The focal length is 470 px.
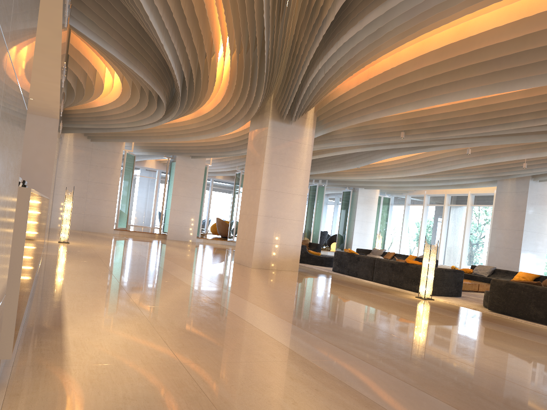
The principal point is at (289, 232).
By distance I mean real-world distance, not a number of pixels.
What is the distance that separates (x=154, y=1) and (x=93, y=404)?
16.7 feet

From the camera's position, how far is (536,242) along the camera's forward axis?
51.0ft

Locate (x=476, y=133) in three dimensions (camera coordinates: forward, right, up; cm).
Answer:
(1029, 405, 214)

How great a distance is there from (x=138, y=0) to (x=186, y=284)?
3.91m

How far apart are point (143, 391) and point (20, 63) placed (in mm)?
1927

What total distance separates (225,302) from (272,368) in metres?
2.61

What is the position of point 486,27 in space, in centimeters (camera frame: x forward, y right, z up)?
(625, 260, 270)

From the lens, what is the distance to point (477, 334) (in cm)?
575

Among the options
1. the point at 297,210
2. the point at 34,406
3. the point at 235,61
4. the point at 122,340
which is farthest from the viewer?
the point at 297,210

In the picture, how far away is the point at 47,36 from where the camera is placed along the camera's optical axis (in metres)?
4.66

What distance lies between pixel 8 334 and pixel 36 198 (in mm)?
1056

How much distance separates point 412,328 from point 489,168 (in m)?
11.1

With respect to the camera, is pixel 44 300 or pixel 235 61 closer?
pixel 44 300

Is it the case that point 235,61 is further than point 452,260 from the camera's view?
No

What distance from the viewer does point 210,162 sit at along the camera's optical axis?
2086 centimetres

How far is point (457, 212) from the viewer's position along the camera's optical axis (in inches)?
840

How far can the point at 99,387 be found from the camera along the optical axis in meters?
2.63

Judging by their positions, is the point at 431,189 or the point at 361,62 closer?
the point at 361,62

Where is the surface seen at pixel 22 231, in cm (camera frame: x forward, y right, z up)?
(246, -139, 0)

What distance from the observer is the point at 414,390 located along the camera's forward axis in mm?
3256

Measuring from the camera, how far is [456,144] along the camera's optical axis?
1176 cm

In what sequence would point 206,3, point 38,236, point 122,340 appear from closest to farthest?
point 122,340 → point 38,236 → point 206,3

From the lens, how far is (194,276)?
26.8 feet
